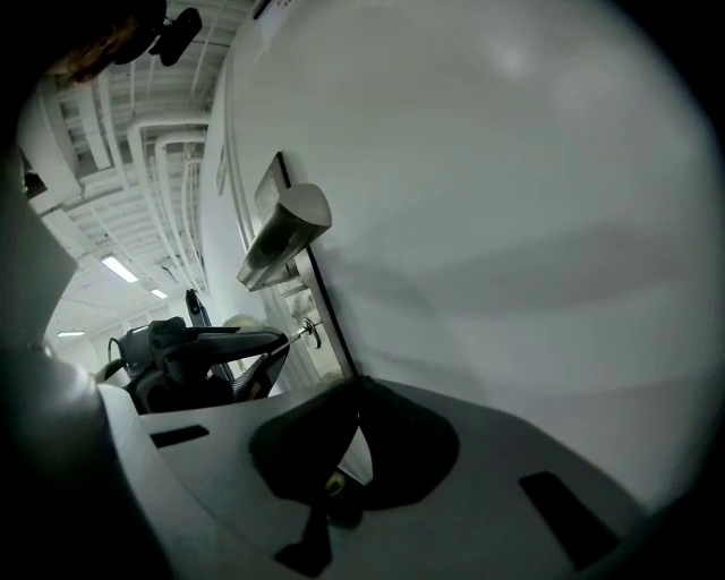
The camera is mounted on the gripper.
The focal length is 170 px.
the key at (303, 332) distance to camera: 19 centimetres.
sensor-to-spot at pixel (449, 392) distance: 11 centimetres.
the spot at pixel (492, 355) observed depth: 9 centimetres.
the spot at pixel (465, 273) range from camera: 9 centimetres.
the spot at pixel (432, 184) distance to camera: 8 centimetres.
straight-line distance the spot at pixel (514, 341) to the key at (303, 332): 19 centimetres.
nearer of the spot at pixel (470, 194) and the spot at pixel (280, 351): The spot at pixel (470, 194).
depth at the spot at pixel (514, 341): 8 centimetres.
